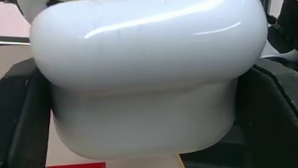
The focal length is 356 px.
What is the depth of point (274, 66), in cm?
8.2
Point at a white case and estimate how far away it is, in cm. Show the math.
Pixel: (146, 67)
Endpoints: (51, 83), (250, 67)
Apparent span = sqrt((250 - 51)^2 + (83 - 67)^2) = 200 px
True span: about 4.5 cm
Depth = focal length * true span / apparent span = 356 * 4.5 / 200 = 8.0 cm
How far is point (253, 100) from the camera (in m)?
0.082
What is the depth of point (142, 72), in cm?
7.6
